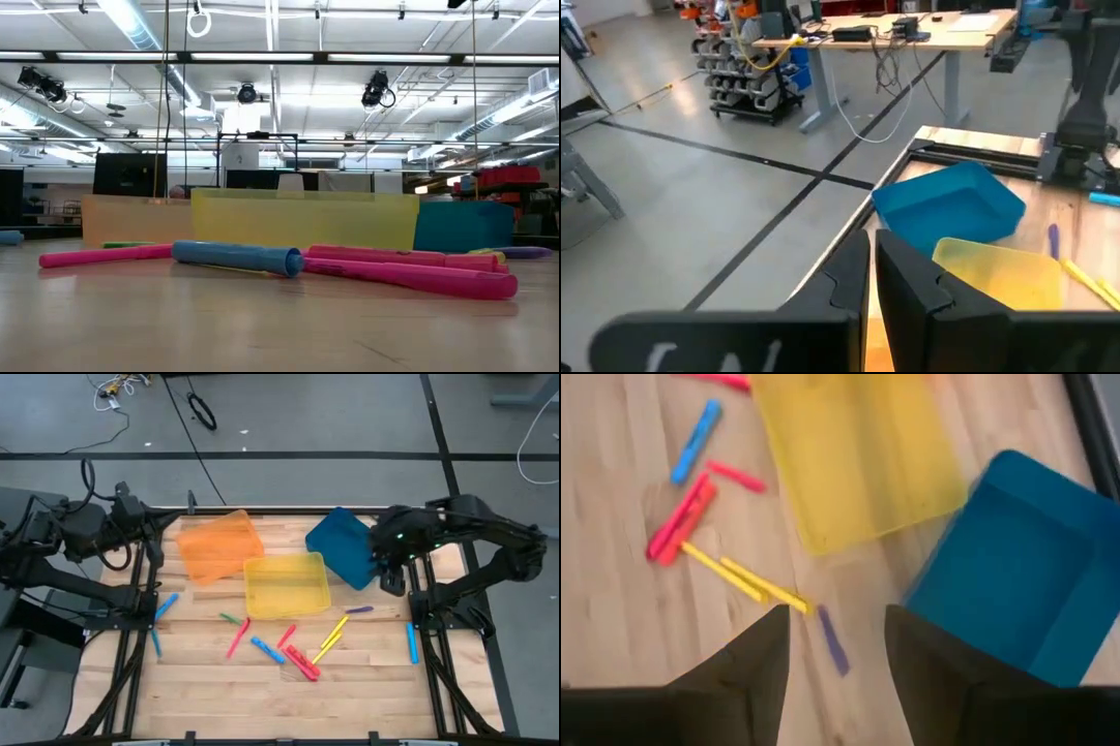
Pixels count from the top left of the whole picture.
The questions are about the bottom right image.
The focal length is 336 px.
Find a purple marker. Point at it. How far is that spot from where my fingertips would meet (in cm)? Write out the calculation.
Where the fingertips would meet: pixel (841, 618), depth ≈ 10.9 cm
Purple marker: pixel (832, 640), depth ≈ 41.5 cm
Ahead = object depth - fingertip depth = 41.5 - 10.9 = 30.6 cm
Right of the fingertips ≈ 2.0 cm
Down from the fingertips ≈ 7.9 cm
Straight-line distance = sqrt(ahead^2 + right^2 + down^2) = sqrt(30.6^2 + 2.0^2 + 7.9^2) = 31.7 cm
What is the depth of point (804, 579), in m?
0.425
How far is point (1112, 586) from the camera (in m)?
0.359
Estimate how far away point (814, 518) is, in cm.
43.2
